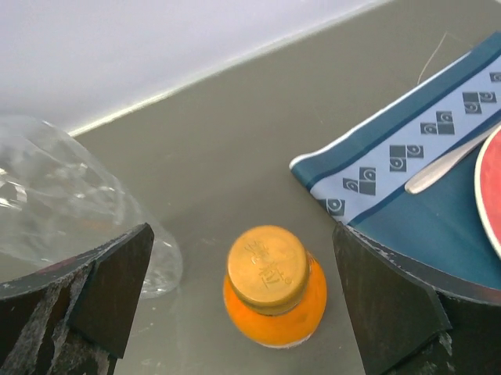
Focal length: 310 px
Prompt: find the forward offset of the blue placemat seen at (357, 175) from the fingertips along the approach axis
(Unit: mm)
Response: about 115 mm

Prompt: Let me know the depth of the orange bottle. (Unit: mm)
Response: about 139 mm

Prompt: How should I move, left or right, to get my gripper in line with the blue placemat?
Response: right

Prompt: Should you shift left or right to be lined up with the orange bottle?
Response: right

